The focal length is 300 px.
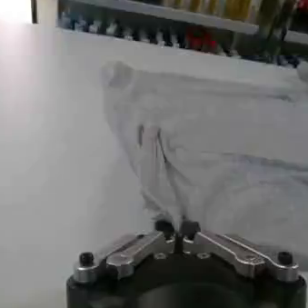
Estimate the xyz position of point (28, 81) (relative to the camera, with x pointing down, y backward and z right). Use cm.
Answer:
(-7.9, -32.7, -13.6)

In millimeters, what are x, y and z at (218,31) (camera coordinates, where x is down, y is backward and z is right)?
(-542, -1317, 286)

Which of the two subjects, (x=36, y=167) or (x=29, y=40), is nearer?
(x=36, y=167)

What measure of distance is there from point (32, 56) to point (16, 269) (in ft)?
0.94

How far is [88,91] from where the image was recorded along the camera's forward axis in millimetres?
332

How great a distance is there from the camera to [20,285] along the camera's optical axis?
16.4 cm

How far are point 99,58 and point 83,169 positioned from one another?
21.5 cm

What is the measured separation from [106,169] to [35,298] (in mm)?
109

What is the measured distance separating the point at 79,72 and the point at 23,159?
164mm

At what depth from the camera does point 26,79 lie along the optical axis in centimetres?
33.0

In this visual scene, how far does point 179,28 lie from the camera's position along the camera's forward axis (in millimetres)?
1300

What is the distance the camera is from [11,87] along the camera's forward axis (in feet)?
1.02

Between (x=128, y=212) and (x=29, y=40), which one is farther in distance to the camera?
(x=29, y=40)

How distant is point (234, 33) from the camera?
1.34 metres

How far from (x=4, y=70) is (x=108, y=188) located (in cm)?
20.9

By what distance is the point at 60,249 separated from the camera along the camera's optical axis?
0.604 ft

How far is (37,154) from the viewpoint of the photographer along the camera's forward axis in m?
0.24

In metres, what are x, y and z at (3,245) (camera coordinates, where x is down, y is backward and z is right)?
(0.055, -0.179, -0.089)

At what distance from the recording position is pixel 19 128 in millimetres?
265

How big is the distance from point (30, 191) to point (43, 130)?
7.3 cm
